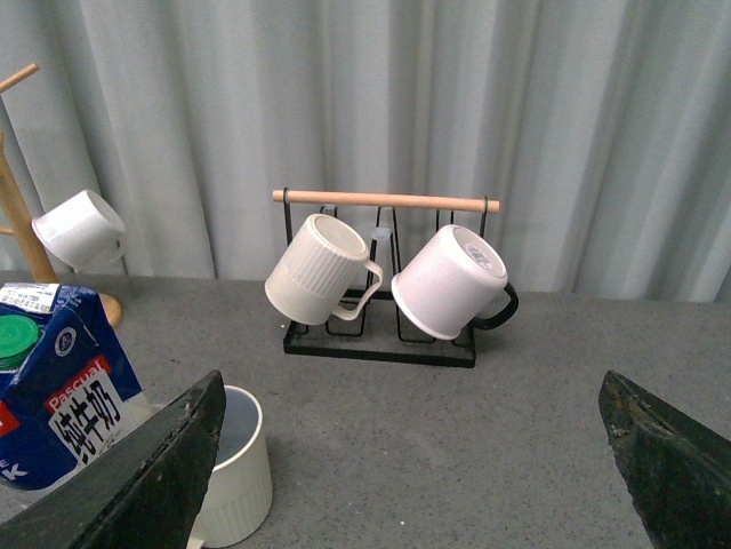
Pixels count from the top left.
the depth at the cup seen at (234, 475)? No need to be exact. 305 millimeters
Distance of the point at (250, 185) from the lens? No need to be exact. 622 millimeters
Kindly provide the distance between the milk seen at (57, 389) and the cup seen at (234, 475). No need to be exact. 132 millimeters
